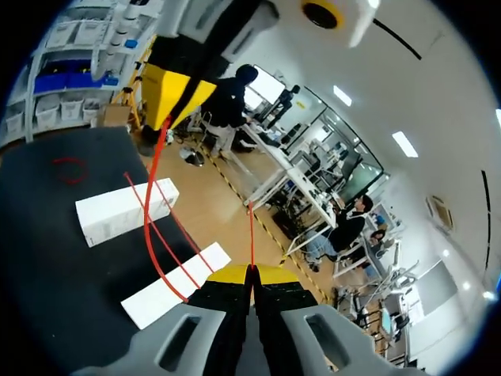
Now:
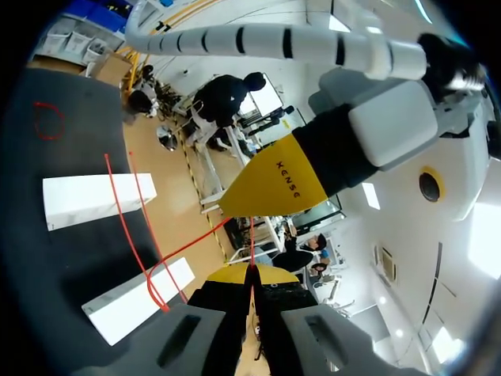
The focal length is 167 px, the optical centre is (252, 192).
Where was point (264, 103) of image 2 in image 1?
[269, 92]
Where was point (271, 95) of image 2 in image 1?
[273, 83]
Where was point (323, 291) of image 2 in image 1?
[387, 258]
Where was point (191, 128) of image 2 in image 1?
[212, 140]
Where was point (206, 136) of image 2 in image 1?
[227, 142]
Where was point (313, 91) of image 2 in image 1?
[311, 64]
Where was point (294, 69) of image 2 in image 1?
[279, 52]
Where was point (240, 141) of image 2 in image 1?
[260, 134]
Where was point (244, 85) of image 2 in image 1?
[238, 81]
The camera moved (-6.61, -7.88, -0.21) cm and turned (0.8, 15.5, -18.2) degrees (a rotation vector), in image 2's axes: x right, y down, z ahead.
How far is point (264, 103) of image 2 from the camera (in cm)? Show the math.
Same point in image 1: (269, 92)
Lens distortion: too large to triangulate
Estimated depth ~ 209.9 cm
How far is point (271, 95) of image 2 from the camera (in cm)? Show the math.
Same point in image 1: (273, 83)
Lens distortion: too large to triangulate
Estimated depth ~ 202.3 cm
